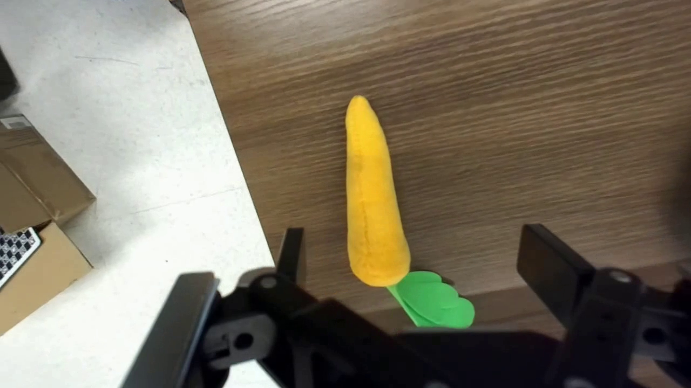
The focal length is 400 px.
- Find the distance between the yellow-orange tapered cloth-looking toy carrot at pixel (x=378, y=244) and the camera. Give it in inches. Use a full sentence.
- The depth of the yellow-orange tapered cloth-looking toy carrot at pixel (x=378, y=244) is 8.3 in.
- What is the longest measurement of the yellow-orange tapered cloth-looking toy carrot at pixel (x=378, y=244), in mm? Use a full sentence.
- At its longest, the yellow-orange tapered cloth-looking toy carrot at pixel (x=378, y=244) measures roughly 104 mm.
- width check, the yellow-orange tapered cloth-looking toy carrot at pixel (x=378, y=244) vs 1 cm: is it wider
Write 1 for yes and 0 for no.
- 1
